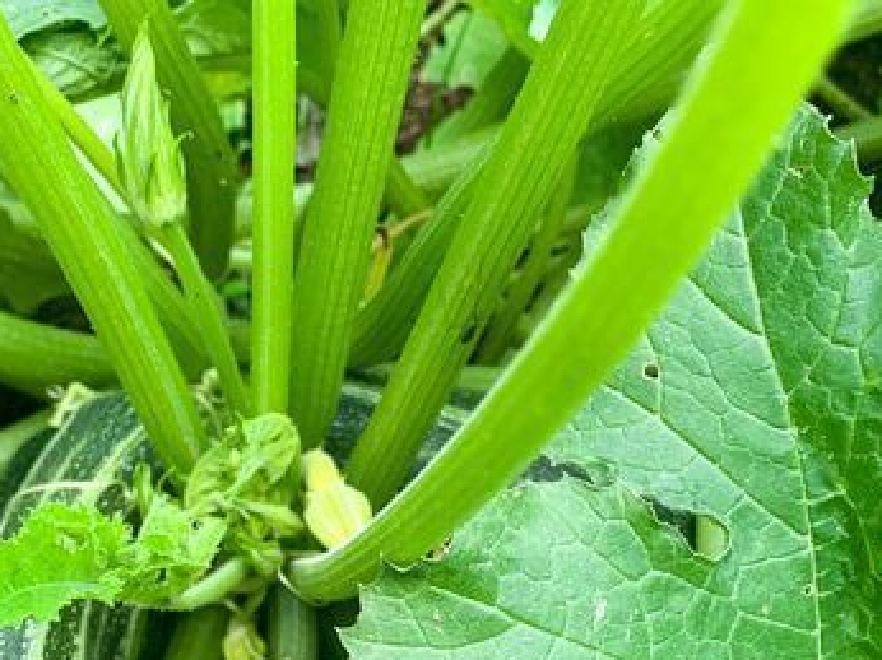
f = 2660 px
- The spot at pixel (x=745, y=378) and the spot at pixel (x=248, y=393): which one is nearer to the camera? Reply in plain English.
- In the comparison between the spot at pixel (x=745, y=378) and the spot at pixel (x=248, y=393), the closer to the camera is the spot at pixel (x=745, y=378).
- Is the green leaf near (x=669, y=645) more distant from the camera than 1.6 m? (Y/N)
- N
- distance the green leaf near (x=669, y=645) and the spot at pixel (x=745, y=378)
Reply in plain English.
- In the real scene, the green leaf near (x=669, y=645) and the spot at pixel (x=745, y=378) are separated by 0.079 m, point to point.
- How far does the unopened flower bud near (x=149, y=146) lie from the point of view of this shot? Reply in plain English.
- The camera sees the unopened flower bud near (x=149, y=146) at a depth of 0.781 m.
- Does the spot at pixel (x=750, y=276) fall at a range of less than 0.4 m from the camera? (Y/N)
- N
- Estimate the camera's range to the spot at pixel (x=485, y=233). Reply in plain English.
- The camera is separated from the spot at pixel (x=485, y=233) by 0.799 m.
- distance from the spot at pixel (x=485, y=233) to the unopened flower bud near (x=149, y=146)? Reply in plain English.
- The distance separating the spot at pixel (x=485, y=233) and the unopened flower bud near (x=149, y=146) is roughly 0.104 m.
